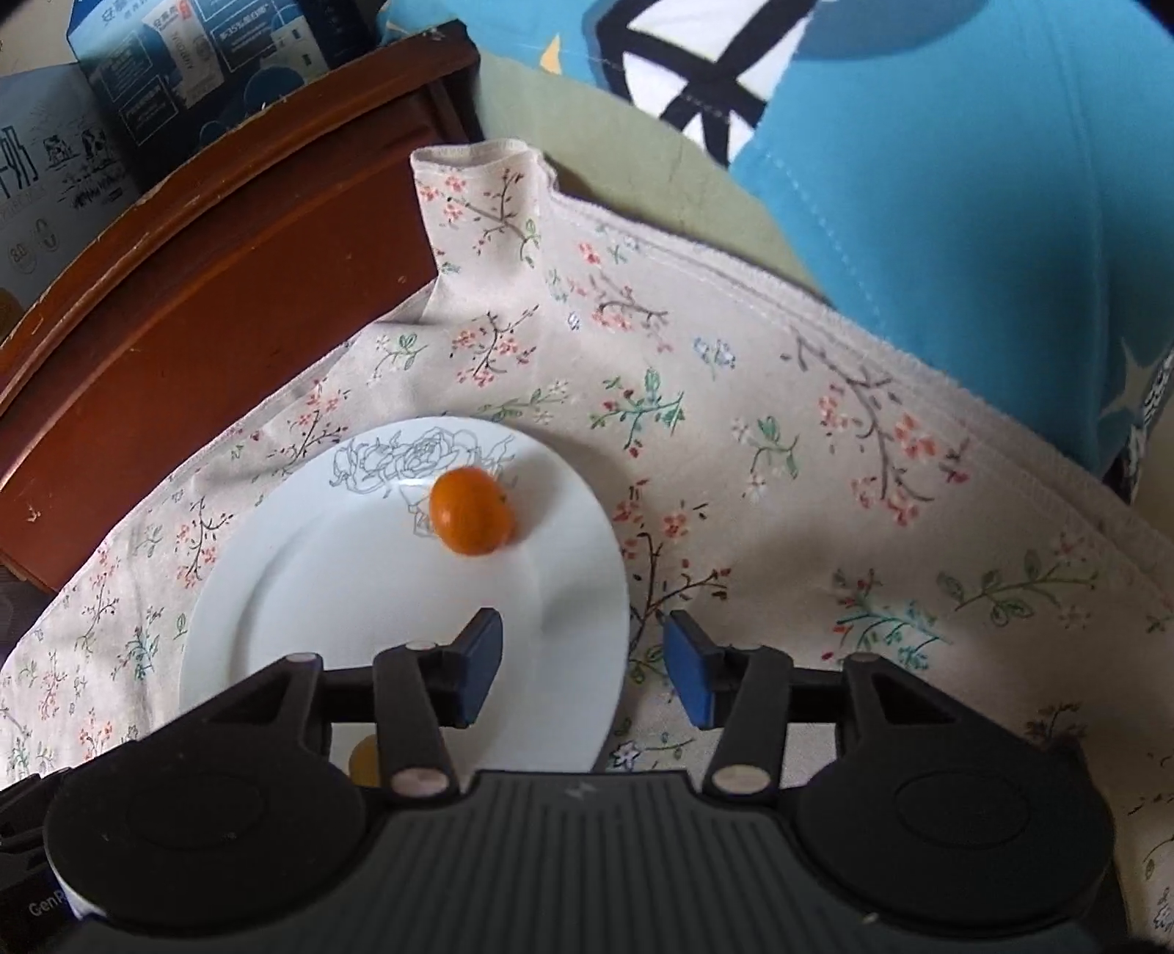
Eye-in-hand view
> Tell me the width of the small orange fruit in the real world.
It measures about 30mm.
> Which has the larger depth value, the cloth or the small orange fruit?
The small orange fruit is the more distant one.
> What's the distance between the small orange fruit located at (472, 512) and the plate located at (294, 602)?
I get 99mm.
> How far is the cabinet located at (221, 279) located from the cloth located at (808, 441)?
It comes to 293mm.
